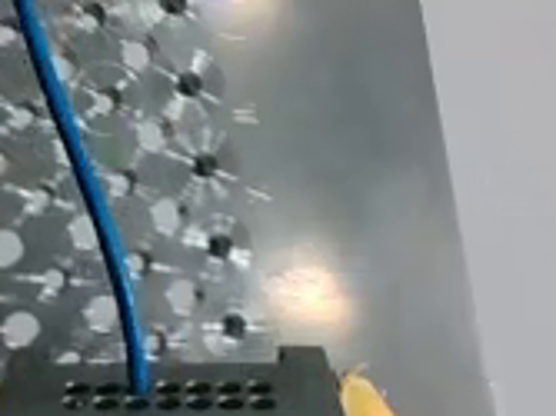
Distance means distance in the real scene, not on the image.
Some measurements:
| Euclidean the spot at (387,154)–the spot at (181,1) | 6.3 cm |
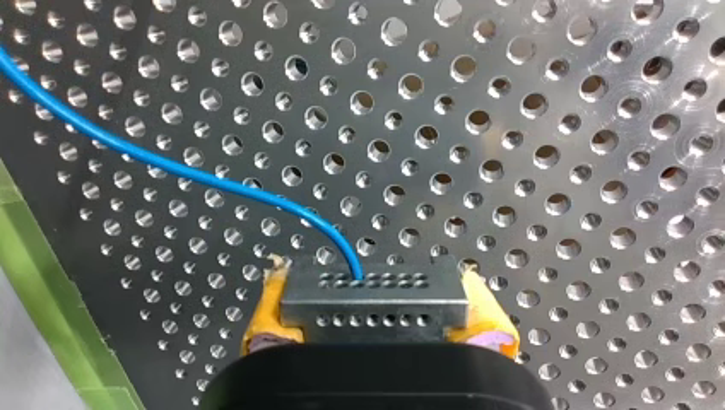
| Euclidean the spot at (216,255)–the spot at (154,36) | 9.9 cm |
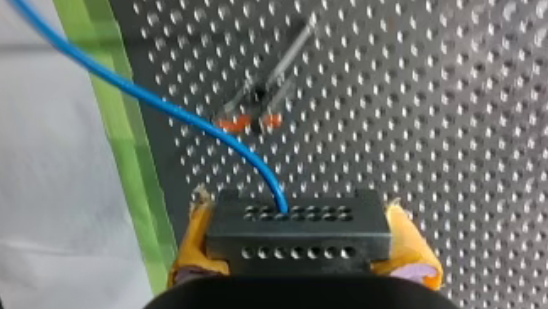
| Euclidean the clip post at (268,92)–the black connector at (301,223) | 16.0 cm |
